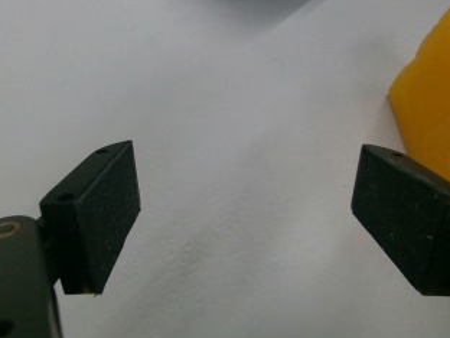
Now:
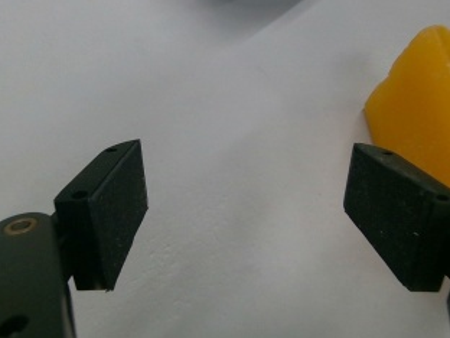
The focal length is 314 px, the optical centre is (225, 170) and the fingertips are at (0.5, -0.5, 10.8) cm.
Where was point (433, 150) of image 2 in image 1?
out of view
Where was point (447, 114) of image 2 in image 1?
out of view
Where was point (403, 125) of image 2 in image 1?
[434, 109]
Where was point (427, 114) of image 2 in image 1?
out of view
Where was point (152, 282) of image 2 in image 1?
[173, 283]
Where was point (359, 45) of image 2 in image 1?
[381, 28]
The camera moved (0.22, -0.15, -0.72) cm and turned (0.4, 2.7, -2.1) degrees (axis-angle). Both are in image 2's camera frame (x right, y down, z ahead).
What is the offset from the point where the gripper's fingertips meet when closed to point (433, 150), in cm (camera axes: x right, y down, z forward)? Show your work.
Same point in image 1: out of view, so can't triangulate
Depth by eye ≈ 14.2 cm
Right of the camera = (x - centre x) * depth / focal length = (433 - 225) * 14.2 / 314 = 9.4 cm
Down from the camera = (y - centre y) * depth / focal length = (150 - 170) * 14.2 / 314 = -0.9 cm
Offset = (right, down, depth) - fingertips = (9.4, -0.9, 14.2) - (0.5, -0.5, 10.8) = (8.9, -0.4, 3.4) cm
Between the fingers? no
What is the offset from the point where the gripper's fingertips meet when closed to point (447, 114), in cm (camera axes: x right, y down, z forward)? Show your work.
Same point in image 1: out of view, so can't triangulate
Depth by eye ≈ 13.3 cm
Right of the camera = (x - centre x) * depth / focal length = (447 - 225) * 13.3 / 314 = 9.4 cm
Down from the camera = (y - centre y) * depth / focal length = (114 - 170) * 13.3 / 314 = -2.4 cm
Offset = (right, down, depth) - fingertips = (9.4, -2.4, 13.3) - (0.5, -0.5, 10.8) = (8.9, -1.9, 2.5) cm
Between the fingers? no
